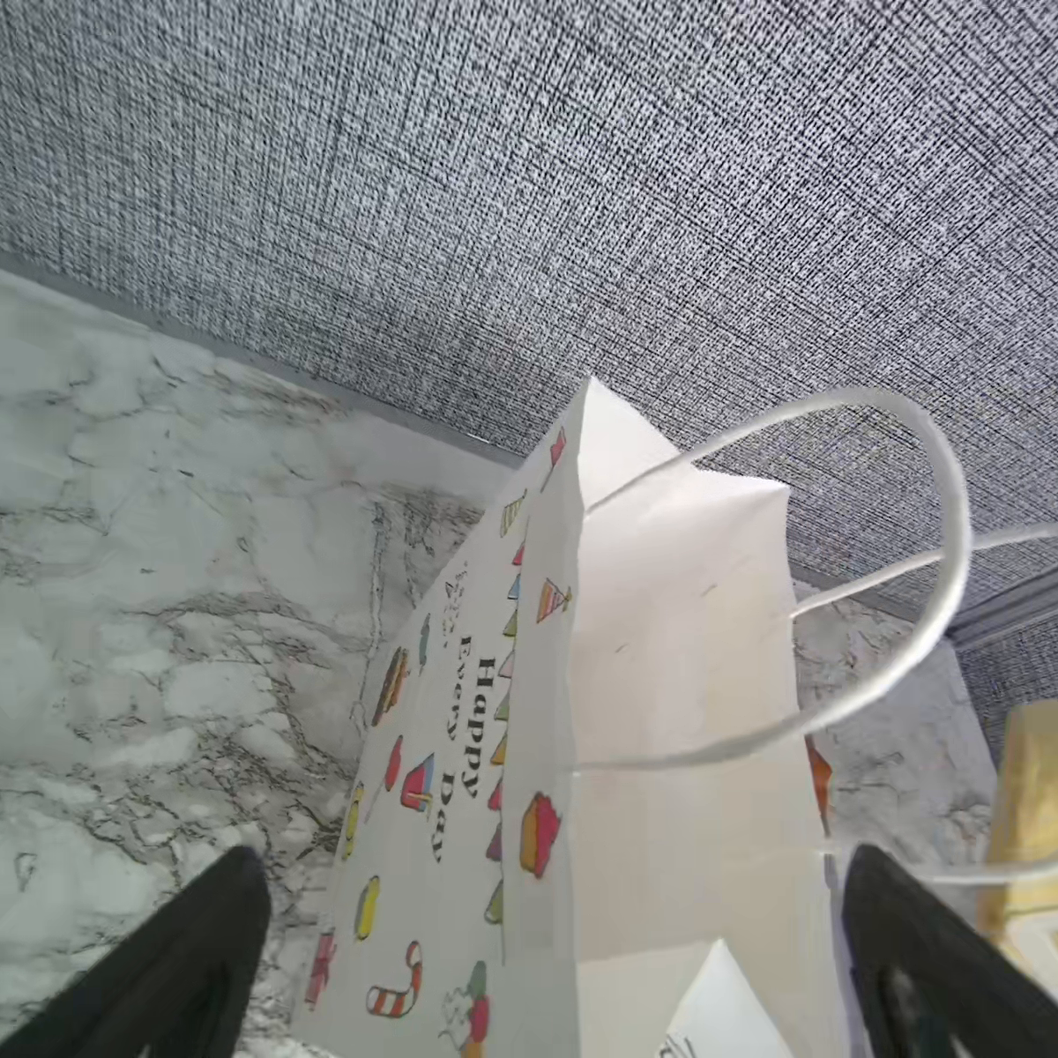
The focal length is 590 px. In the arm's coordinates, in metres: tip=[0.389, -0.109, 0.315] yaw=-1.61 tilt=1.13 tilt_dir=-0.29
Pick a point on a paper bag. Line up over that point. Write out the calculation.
Paper bag: at (551, 901)
Where the gripper would land: (278, 952)
Error right in the image ≈ 0.028 m
Error up in the image ≈ 0.003 m
Image right, in the arm's axes = (cos(yaw), sin(yaw)) = (cos(-1.61), sin(-1.61)) = (-0.039, -0.999)
Image up, in the arm's axes = (-sin(yaw), cos(yaw)) = (0.999, -0.039)
Move = error right × image right + error up × image up = 0.028 × (-0.039, -0.999) + 0.003 × (0.999, -0.039) = (0.002, -0.028) m
Goal = tip + move = (0.389, -0.109) + (0.002, -0.028) = (0.391, -0.137) m
Distance to move = √(0.002² + (-0.028)²) = 0.028 m
Lined up to begin with (within 0.02 m)? 0.028 ≥ 0.02, so no
